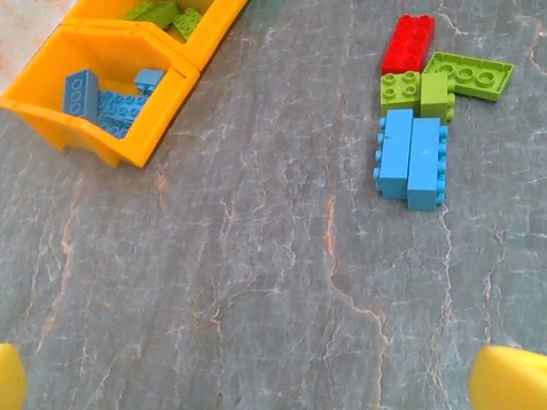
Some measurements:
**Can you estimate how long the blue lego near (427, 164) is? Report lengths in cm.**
Tip to tip, the blue lego near (427, 164) measures about 7.0 cm.

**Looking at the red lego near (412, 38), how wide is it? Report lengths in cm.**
The real-world width of the red lego near (412, 38) is close to 3.3 cm.

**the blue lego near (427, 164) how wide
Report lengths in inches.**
The real-world width of the blue lego near (427, 164) is close to 1.0 in.

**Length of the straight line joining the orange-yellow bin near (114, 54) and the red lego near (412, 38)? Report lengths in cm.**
Between the orange-yellow bin near (114, 54) and the red lego near (412, 38), the distance is 30.7 cm.

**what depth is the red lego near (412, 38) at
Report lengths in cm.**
Looking through the camera, the red lego near (412, 38) is about 39.9 cm away.

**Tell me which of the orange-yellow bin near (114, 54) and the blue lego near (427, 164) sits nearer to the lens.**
Comparing the orange-yellow bin near (114, 54) with the blue lego near (427, 164), the nearer to the camera is the blue lego.

